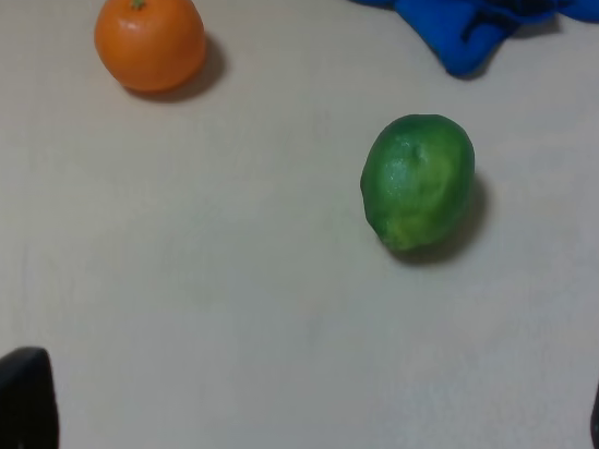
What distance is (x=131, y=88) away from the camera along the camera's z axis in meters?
0.480

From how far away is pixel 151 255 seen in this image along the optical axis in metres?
0.408

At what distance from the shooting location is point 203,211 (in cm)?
42.4

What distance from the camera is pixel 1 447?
4.01 inches

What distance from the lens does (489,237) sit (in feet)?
1.339

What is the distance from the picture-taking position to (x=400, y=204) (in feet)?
1.190

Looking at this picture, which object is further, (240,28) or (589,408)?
(240,28)

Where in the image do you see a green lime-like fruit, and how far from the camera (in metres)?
(417,181), 0.361 metres

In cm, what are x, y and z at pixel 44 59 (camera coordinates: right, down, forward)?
(-18.9, -12.3, 49.7)

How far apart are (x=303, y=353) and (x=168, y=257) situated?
104 millimetres

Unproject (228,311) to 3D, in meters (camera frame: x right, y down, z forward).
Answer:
(-0.042, 0.051, 0.387)

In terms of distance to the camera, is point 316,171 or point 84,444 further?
point 316,171

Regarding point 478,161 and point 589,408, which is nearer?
point 589,408

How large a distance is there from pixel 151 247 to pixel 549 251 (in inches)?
9.58

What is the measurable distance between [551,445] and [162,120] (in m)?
0.317

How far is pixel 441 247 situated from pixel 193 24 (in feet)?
0.727

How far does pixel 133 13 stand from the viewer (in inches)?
17.20

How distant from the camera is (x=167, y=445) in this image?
0.349m
